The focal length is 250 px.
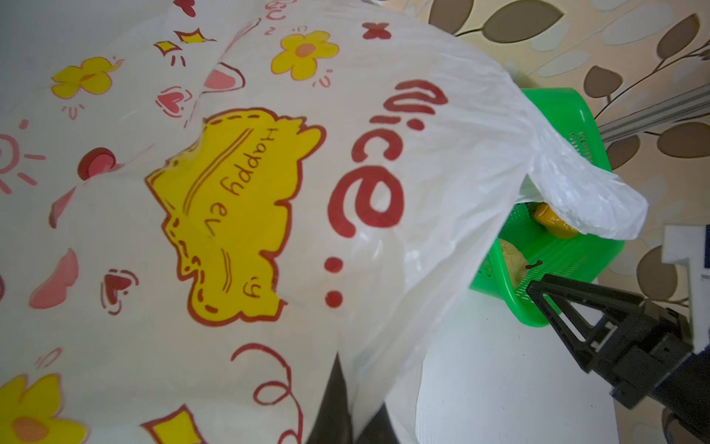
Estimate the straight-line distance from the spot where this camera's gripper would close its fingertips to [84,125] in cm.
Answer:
19.3

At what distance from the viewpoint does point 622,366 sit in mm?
214

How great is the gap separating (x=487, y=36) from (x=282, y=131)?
1.575 feet

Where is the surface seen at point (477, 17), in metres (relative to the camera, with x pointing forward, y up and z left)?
(0.401, 0.309, -0.200)

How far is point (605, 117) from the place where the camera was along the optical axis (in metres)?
0.59

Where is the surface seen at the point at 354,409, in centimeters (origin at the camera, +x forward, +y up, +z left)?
(6.5, -4.7, 0.0)

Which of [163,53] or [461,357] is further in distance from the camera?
[461,357]

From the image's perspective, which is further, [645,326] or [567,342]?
[567,342]

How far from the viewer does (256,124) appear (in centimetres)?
12.9

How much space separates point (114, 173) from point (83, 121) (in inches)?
1.56

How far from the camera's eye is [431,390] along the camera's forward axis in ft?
1.02

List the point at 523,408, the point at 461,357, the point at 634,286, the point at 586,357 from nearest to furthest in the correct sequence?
the point at 586,357, the point at 461,357, the point at 523,408, the point at 634,286

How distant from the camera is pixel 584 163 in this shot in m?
0.14

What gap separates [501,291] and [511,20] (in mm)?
404

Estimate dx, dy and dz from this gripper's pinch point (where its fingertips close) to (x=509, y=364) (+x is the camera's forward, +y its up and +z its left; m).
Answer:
(0.285, -0.157, -0.238)

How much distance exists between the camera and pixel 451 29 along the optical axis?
1.373 feet

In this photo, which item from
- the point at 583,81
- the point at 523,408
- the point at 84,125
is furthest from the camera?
the point at 583,81

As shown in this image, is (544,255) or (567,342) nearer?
(567,342)

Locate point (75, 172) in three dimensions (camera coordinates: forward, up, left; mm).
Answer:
(136, 25, 154)

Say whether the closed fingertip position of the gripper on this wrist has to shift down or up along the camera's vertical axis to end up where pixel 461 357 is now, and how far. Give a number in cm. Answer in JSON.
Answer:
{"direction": "down", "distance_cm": 12.5}

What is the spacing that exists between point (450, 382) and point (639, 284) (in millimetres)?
563

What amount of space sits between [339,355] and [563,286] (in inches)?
11.61

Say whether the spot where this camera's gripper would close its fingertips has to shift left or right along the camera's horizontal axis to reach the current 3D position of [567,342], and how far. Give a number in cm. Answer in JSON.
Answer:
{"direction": "right", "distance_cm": 21.8}

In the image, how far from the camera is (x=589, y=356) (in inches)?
9.25

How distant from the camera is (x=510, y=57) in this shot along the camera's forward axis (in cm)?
46.1

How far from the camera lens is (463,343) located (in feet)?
1.13

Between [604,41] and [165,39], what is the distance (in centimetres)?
63.8
